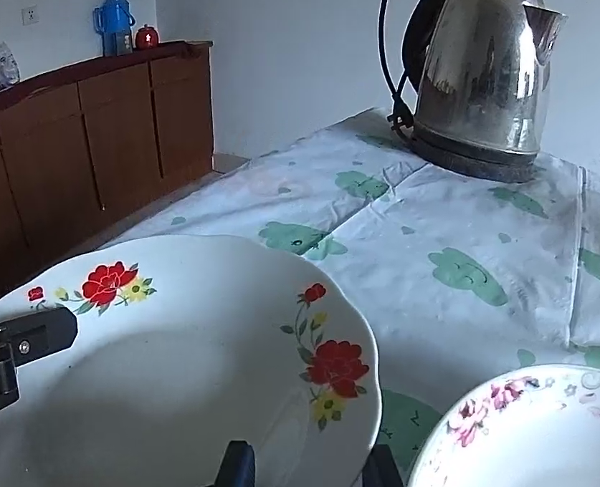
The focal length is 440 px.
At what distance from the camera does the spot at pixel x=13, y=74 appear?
The spot at pixel x=13, y=74 sits about 64.8 inches away.
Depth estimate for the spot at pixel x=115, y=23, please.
Estimated at 77.7 inches.
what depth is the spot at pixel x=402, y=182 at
Close to 16.5 inches.
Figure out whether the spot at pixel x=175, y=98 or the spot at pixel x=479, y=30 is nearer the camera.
It looks like the spot at pixel x=479, y=30 is nearer.
